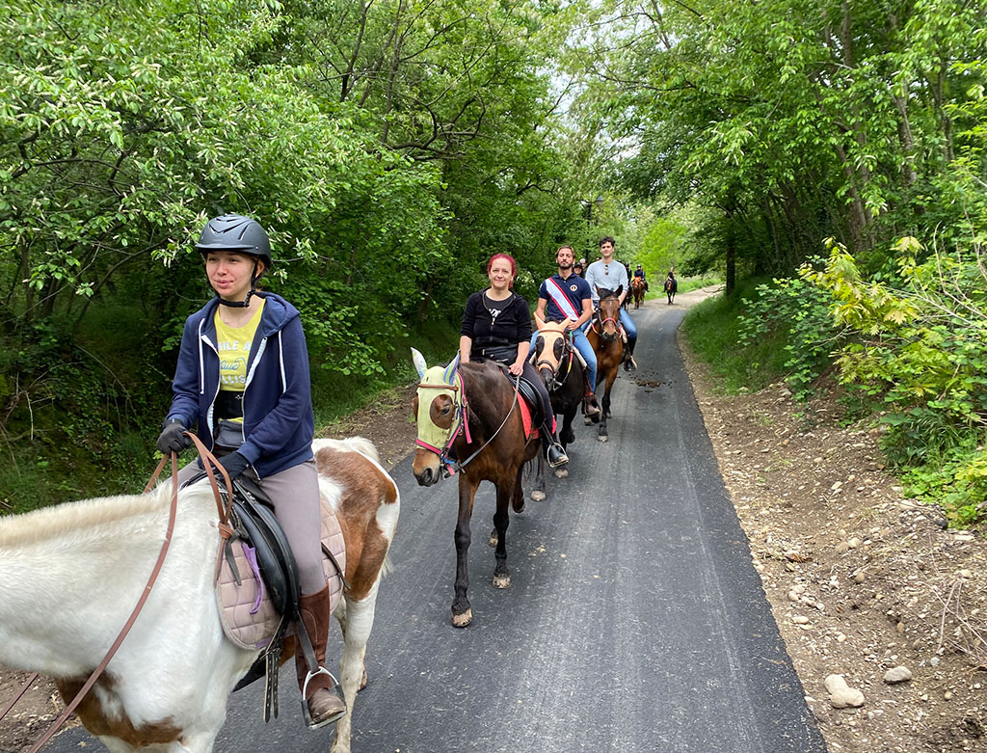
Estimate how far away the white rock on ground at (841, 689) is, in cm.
329.1
